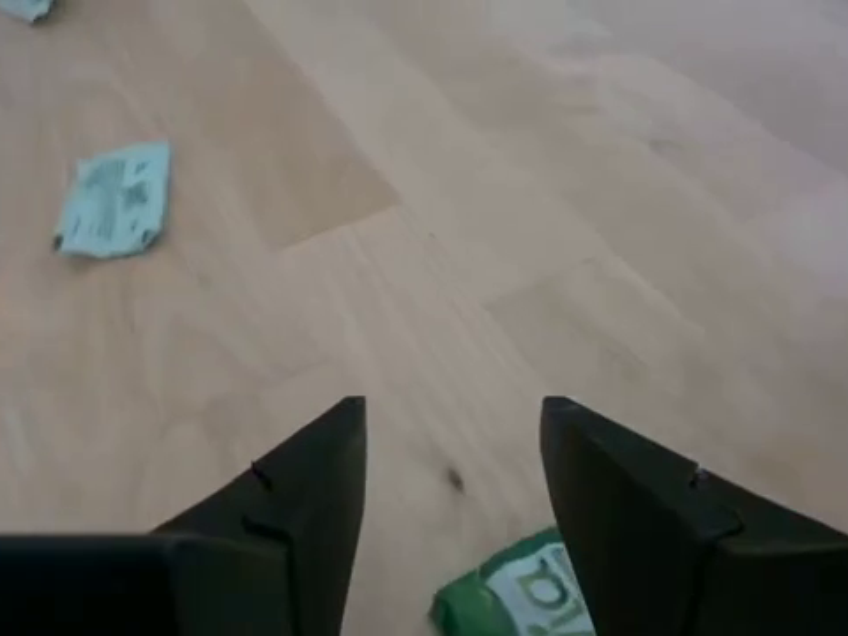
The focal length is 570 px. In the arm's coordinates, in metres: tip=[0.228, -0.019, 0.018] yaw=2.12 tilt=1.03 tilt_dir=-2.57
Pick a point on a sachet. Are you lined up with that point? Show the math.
Sachet: pixel (522, 594)
Spot straight below the gripper: (445, 494)
Gap right in the image ≈ 0.015 m
Gap up in the image ≈ -0.023 m
Image right, in the arm's axes = (cos(yaw), sin(yaw)) = (cos(2.12), sin(2.12)) = (-0.522, 0.853)
Image up, in the arm's axes = (-sin(yaw), cos(yaw)) = (-0.853, -0.522)
Move = gap right * image right + gap up * image up = 0.015 * (-0.522, 0.853) + (-0.023) * (-0.853, -0.522) = (0.012, 0.025) m
Target = tip + move = (0.228, -0.019) + (0.012, 0.025) = (0.240, 0.006) m
Length of the move = sqrt(0.012^2 + 0.025^2) = 0.028 m
Lined up (within 0.02 m)? 0.028 >= 0.02, so no
